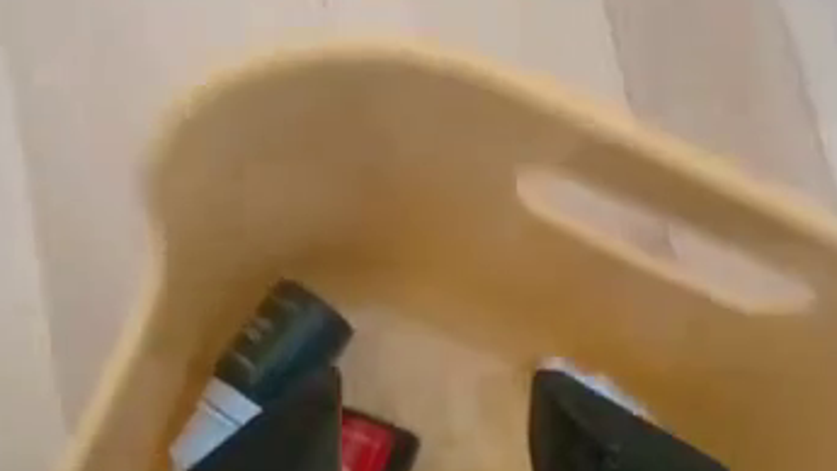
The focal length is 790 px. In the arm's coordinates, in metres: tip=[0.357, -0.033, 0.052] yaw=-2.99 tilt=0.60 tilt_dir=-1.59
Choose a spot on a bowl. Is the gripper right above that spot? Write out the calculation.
Bowl: at (750, 387)
Going straight down, the gripper lands at: (387, 435)
Error right in the picture ≈ 0.065 m
Error up in the picture ≈ 0.008 m
Picture right, in the arm's axes = (cos(yaw), sin(yaw)) = (cos(-2.99), sin(-2.99)) = (-0.989, -0.151)
Picture up, in the arm's axes = (-sin(yaw), cos(yaw)) = (0.151, -0.989)
Move = error right × picture right + error up × picture up = 0.065 × (-0.989, -0.151) + 0.008 × (0.151, -0.989) = (-0.063, -0.018) m
New position = tip + move = (0.357, -0.033) + (-0.063, -0.018) = (0.294, -0.051) m
Length of the move = √((-0.063)² + (-0.018)²) = 0.066 m
Lined up (within 0.02 m)? 0.066 ≥ 0.02, so no
